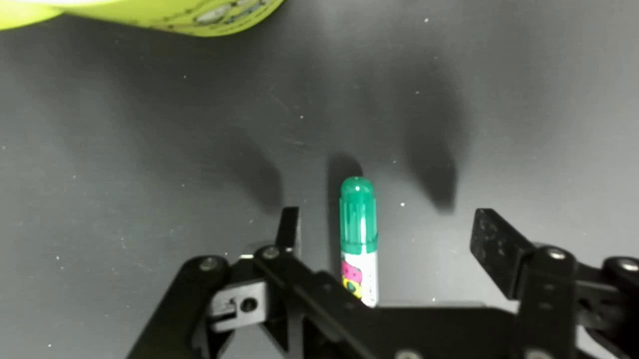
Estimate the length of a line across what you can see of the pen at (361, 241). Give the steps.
True size ≈ 1.7 cm
Edges: (340, 242), (377, 241)
Size in pixels = √((377 - 340)² + (242 - 241)²) = 37 px
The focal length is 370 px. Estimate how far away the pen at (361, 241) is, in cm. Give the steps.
Depth = focal length × true size / size in pixels = 370 × 1.7 / 37 = 17.0 cm
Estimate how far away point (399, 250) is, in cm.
18.5
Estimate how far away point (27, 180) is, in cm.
16.8
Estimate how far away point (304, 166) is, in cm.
17.0
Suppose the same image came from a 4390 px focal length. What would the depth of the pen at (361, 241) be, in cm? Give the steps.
Depth = focal length × true size / size in pixels = 4390 × 1.7 / 37 = 201.7 cm
